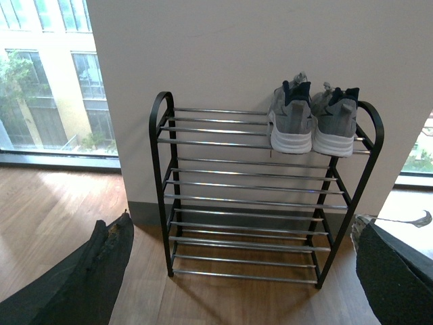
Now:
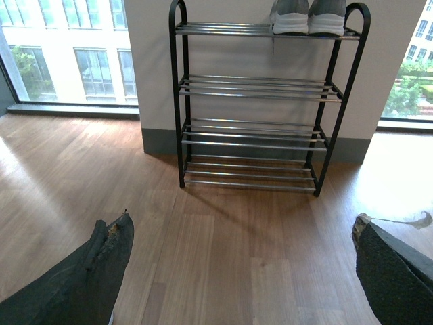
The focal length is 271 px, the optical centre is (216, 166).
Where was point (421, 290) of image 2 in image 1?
on the gripper
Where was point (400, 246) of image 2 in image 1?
on the gripper
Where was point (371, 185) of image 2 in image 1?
hidden
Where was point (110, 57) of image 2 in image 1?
hidden
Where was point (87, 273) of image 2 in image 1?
on the gripper
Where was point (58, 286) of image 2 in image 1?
on the gripper
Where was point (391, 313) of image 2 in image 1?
on the gripper
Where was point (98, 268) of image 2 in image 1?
on the gripper
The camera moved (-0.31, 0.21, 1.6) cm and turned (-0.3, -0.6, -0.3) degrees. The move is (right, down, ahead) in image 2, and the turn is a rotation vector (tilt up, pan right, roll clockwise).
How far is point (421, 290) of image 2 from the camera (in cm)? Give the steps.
Match in image 1: it moves with the camera, so can't triangulate
Depth ≈ 6.9 cm
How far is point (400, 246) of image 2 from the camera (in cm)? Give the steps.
Match in image 1: it moves with the camera, so can't triangulate
Depth ≈ 7.9 cm
